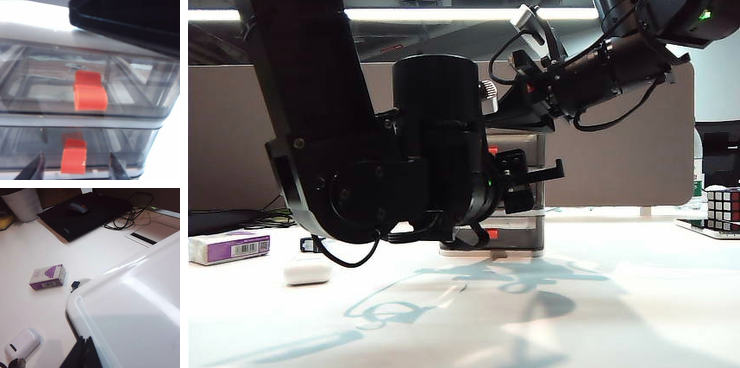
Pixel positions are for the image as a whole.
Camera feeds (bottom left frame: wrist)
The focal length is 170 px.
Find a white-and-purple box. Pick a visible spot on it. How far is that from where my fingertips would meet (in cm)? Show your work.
Where the fingertips would meet: at (86, 343), depth ≈ 9.6 cm
White-and-purple box: at (47, 277), depth ≈ 40.2 cm
Forward = object depth − fingertip depth = 40.2 − 9.6 = 30.6 cm
Right of the fingertips ≈ -12.0 cm
Down from the fingertips ≈ -3.7 cm
Distance = √(forward² + right² + down²) = √(30.6² + (-12.0)² + (-3.7)²) = 33.1 cm
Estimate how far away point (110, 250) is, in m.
0.474
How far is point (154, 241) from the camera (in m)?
0.454
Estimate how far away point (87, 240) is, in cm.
54.7
